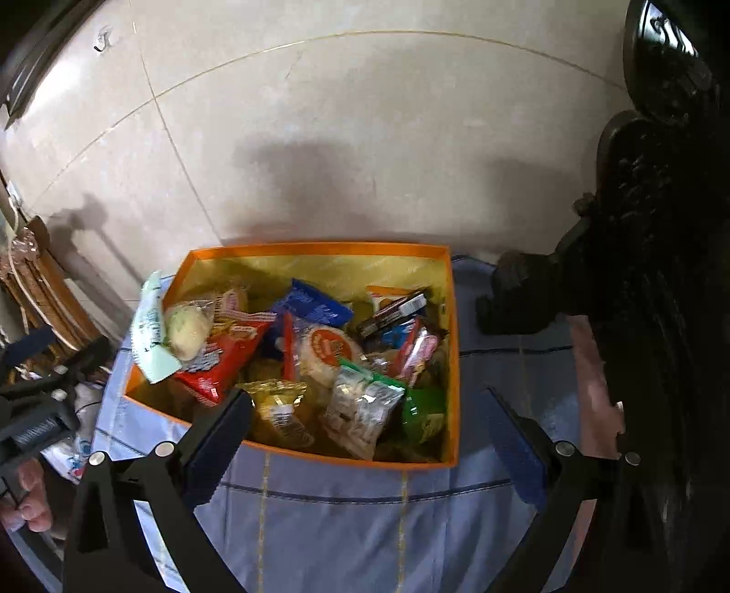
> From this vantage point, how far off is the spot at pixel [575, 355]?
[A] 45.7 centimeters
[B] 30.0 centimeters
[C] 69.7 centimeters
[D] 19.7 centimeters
B
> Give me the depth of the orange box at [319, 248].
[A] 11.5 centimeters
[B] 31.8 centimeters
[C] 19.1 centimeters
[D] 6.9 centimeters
B
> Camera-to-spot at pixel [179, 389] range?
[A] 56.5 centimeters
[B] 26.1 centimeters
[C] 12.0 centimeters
B
